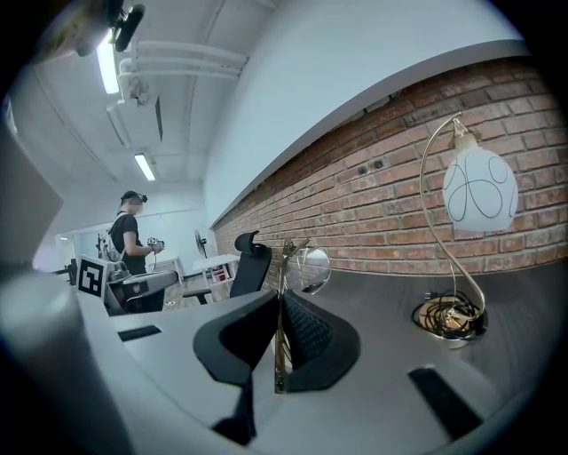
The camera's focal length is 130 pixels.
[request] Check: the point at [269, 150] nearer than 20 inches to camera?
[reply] No
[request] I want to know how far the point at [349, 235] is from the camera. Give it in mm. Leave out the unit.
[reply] 599
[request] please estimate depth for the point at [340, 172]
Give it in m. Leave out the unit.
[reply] 0.586
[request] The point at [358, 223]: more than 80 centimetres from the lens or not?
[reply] No
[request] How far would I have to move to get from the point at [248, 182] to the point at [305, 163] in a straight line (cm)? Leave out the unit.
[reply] 55.8
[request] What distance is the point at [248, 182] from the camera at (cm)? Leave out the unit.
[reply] 109.1
